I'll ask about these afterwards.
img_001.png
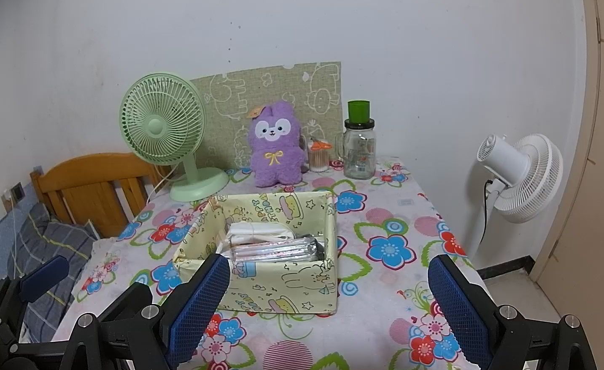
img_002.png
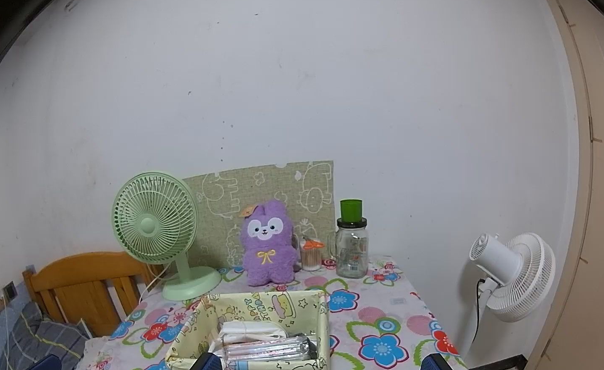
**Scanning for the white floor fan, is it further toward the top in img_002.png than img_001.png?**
no

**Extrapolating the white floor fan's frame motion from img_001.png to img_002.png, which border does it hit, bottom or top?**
bottom

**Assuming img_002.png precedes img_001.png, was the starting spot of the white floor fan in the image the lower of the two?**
yes

